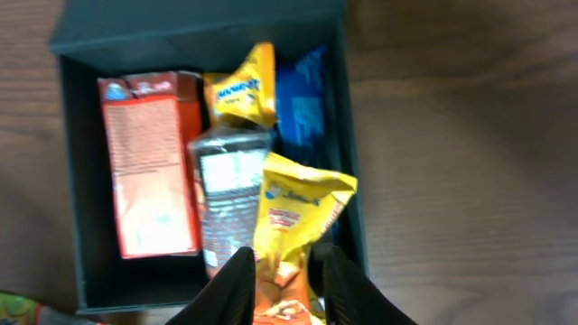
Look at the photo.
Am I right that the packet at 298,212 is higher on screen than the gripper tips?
Yes.
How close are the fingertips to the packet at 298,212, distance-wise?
That's about 3.5 inches.
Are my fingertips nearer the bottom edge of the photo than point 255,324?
No.
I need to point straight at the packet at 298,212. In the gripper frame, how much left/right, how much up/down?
Shift 0.3 inches right and 1.3 inches down.
